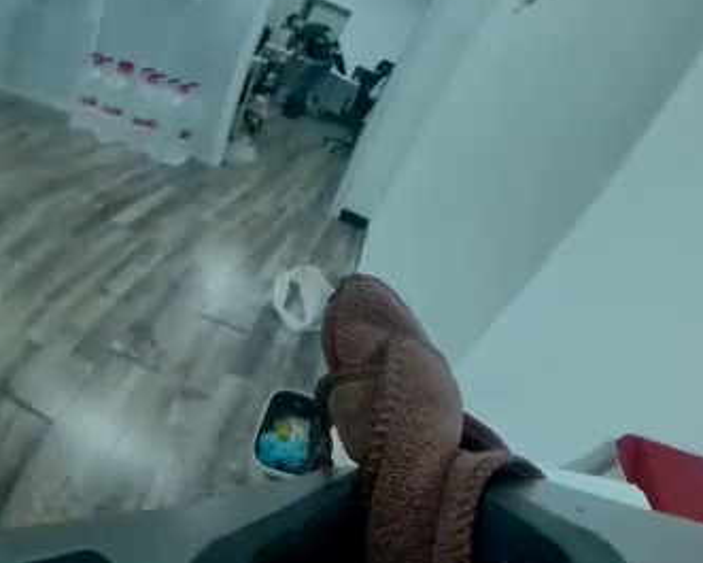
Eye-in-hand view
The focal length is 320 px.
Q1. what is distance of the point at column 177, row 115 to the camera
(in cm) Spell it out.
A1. one hundred ninety-seven centimetres

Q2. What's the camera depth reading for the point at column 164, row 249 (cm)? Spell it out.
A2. one hundred forty-six centimetres

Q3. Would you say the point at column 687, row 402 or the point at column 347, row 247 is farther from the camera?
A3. the point at column 347, row 247

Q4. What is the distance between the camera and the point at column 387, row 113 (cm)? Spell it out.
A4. one hundred ninety-three centimetres

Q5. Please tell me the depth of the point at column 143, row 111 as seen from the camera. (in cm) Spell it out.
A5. one hundred ninety-seven centimetres

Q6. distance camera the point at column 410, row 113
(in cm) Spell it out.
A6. one hundred eighty-nine centimetres

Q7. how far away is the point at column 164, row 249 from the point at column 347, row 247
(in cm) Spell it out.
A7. one hundred six centimetres

